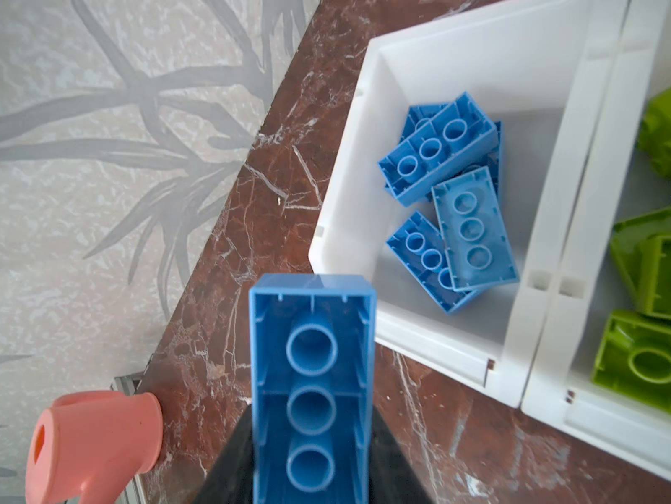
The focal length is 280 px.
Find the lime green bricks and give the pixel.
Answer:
[664,279]

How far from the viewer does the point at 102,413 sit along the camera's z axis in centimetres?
32.3

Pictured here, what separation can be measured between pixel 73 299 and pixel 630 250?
0.568m

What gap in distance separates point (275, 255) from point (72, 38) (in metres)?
0.296

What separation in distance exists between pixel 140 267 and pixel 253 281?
0.230m

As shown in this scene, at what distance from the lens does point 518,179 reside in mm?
199

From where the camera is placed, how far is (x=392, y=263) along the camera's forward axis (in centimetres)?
23.6

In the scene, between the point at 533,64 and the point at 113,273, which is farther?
the point at 113,273

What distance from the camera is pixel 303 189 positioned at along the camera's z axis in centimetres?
30.7

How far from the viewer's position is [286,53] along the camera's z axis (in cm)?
42.9

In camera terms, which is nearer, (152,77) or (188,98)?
(152,77)

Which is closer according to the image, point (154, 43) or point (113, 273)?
point (154, 43)

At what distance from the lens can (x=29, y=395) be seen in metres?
0.384

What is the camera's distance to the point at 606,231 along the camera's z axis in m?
0.112

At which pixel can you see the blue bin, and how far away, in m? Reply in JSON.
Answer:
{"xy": [429, 345], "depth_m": 0.171}

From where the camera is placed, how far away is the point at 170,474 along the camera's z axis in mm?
337

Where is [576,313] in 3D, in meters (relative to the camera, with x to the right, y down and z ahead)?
(0.086, 0.021, 0.112)

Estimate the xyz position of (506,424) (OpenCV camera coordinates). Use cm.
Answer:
(10.1, 9.7, 18.1)

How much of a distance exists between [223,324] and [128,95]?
0.283 m
